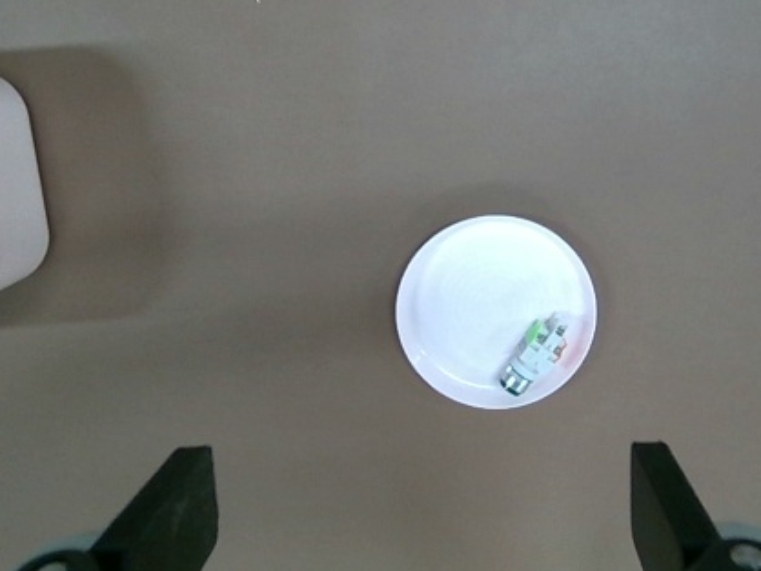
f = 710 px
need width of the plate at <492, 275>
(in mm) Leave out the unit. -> 185
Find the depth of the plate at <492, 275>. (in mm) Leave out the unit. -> 656
